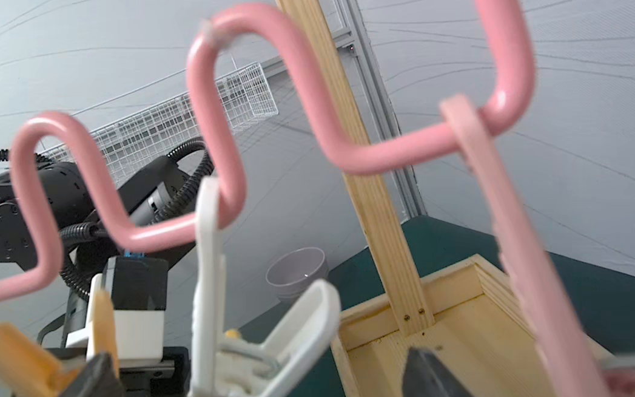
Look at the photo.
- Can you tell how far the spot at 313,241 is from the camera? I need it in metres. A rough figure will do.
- roughly 0.87 metres
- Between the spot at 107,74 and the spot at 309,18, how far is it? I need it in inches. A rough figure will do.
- roughly 15 inches
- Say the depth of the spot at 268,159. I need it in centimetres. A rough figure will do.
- roughly 80 centimetres
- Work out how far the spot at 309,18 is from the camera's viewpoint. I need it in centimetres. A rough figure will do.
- roughly 48 centimetres
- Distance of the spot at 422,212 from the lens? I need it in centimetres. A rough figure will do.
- roughly 94 centimetres
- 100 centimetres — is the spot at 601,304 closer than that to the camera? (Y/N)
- Y
